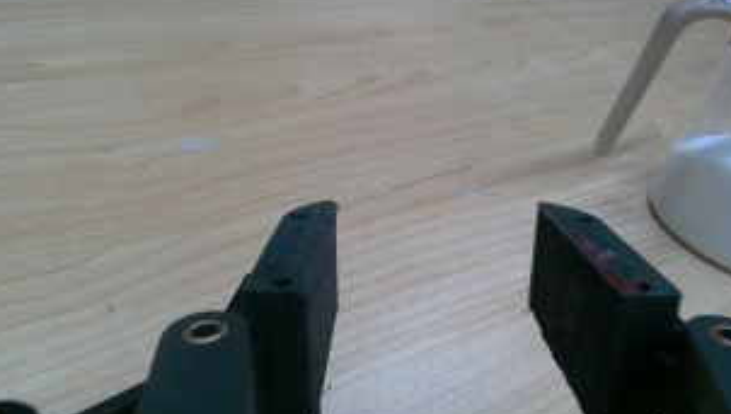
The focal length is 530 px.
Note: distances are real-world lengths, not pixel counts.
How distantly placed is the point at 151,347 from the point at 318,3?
0.999ft

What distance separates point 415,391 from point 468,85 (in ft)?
0.682

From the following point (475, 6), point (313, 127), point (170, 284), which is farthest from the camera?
point (475, 6)

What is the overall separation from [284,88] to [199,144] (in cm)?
6.7

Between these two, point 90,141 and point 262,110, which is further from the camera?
point 262,110

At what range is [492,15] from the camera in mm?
417

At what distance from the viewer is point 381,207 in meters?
0.214

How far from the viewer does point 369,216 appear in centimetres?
20.7

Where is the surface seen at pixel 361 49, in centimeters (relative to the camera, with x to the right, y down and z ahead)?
(-0.2, -9.9, 33.4)

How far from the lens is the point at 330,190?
21.9cm

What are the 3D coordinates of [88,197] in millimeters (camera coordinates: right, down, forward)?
(-103, -4, 200)

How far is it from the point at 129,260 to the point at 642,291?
0.159 metres

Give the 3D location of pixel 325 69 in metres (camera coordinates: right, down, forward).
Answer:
(-0.023, -0.080, 0.307)

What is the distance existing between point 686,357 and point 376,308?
0.115 metres

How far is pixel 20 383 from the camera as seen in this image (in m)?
0.140

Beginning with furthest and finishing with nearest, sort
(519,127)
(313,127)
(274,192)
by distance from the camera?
(519,127) > (313,127) > (274,192)

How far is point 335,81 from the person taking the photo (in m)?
0.296

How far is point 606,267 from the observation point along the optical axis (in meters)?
0.076

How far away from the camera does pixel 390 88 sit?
0.972 ft

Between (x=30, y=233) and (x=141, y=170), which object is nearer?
(x=30, y=233)

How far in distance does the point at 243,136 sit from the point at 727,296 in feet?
0.689

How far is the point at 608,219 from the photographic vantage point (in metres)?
0.223

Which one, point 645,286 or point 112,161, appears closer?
point 645,286
